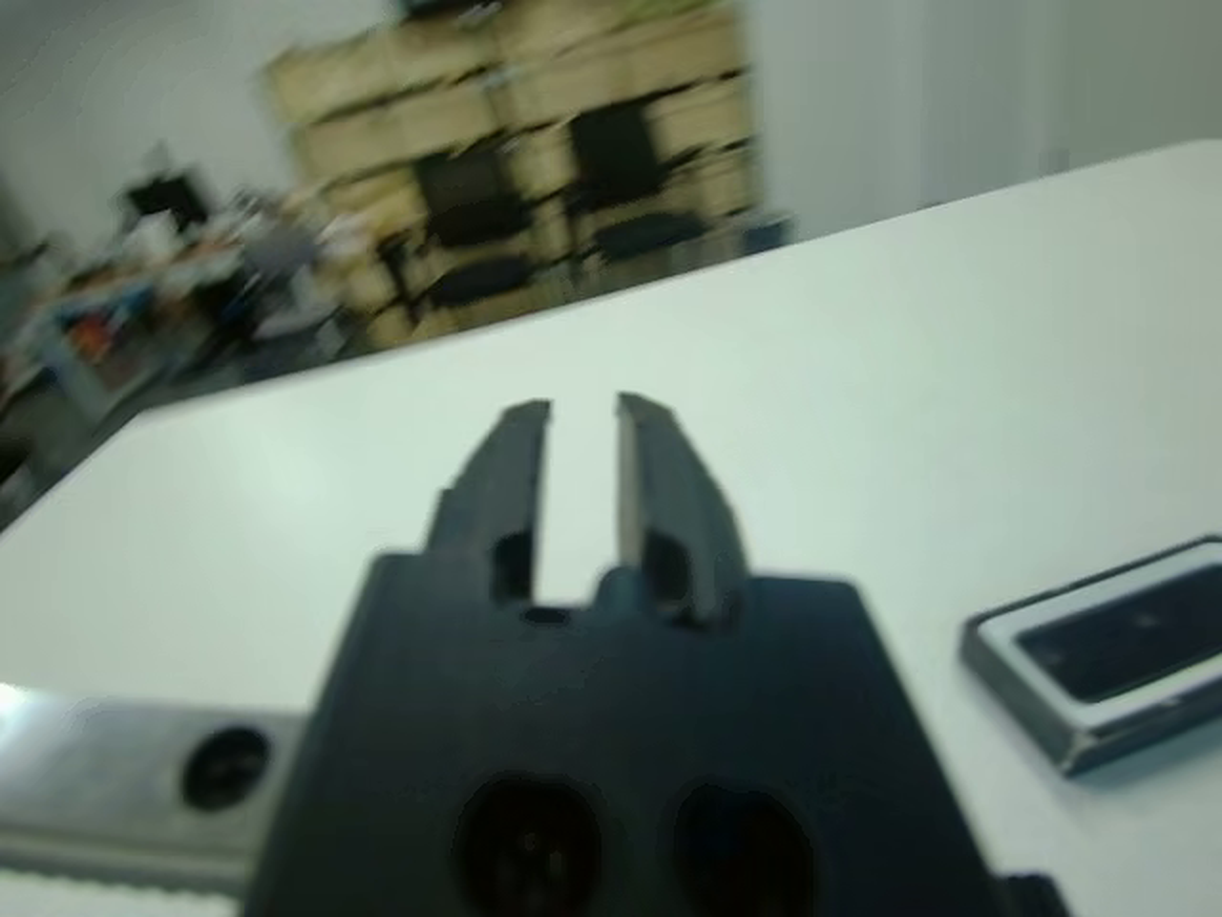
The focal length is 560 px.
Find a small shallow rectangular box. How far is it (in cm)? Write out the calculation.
Position in the image: (1104, 663)
Opposite edges: (1085, 578), (1142, 746)
Span in pixels = sqrt((1142 - 1085)^2 + (746 - 578)^2) = 177 px
Real span: about 5.6 cm
Distance from the camera = focal length * real span / span in pixels = 560 * 5.6 / 177 = 17.7 cm
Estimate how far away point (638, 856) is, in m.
0.04
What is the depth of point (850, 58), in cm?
219.8
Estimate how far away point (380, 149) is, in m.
2.35
